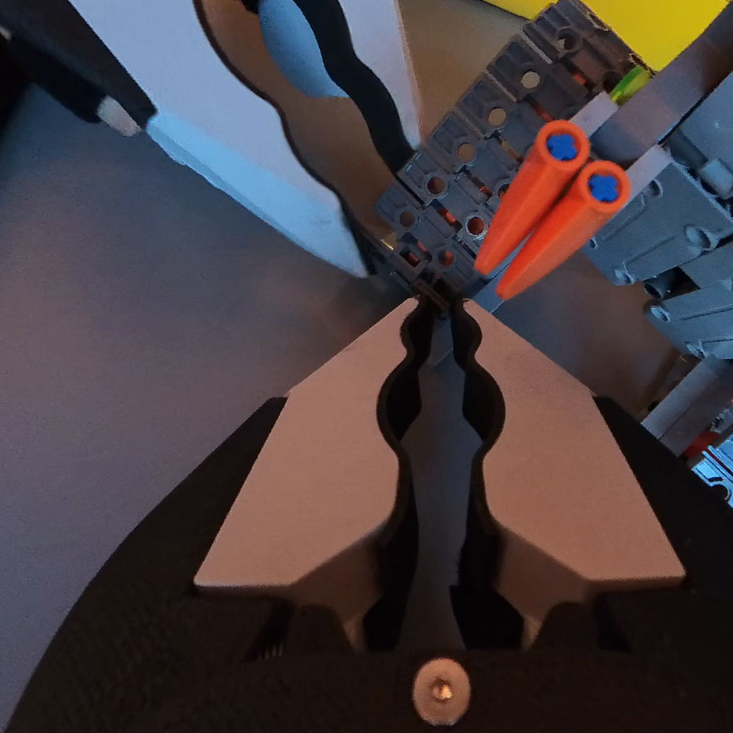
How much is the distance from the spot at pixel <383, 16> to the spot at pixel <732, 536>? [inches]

5.5 inches

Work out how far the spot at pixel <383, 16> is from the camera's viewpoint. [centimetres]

12.7 centimetres

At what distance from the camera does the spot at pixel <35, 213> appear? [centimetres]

16.1 centimetres

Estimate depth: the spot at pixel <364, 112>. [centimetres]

14.3 centimetres

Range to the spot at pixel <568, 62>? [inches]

4.6 inches

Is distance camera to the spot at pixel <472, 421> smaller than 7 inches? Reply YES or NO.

YES

